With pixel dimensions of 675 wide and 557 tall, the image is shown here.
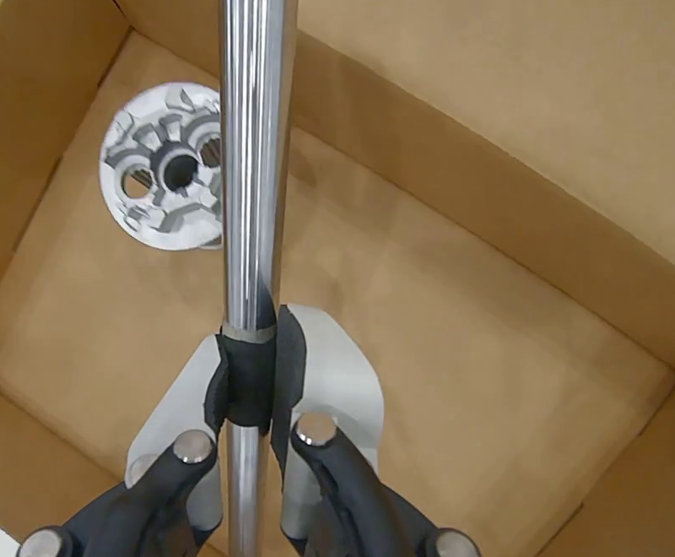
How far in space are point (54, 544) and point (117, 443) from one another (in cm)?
15.5

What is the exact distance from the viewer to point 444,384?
19.8 centimetres

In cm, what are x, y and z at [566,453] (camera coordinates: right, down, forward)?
(10.6, 8.2, 19.8)

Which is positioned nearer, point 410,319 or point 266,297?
point 266,297

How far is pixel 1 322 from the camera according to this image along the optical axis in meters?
0.189

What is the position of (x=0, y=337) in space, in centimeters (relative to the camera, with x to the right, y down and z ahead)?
(-18.2, 3.2, 18.8)

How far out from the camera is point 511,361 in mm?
199

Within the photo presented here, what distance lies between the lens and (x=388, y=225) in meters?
0.197

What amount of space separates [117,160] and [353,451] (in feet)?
0.416

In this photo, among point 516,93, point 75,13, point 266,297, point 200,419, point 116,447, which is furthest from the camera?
point 116,447

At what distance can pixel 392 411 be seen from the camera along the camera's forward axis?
197 millimetres

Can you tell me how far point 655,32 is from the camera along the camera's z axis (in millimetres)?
122

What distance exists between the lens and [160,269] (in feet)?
0.636

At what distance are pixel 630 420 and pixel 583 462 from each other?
0.094 feet

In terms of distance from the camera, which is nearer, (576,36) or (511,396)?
(576,36)

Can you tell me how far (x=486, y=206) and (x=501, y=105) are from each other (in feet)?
0.143

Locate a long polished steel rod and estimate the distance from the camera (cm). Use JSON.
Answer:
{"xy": [251, 126], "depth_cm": 9.0}

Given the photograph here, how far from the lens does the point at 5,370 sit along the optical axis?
188 mm
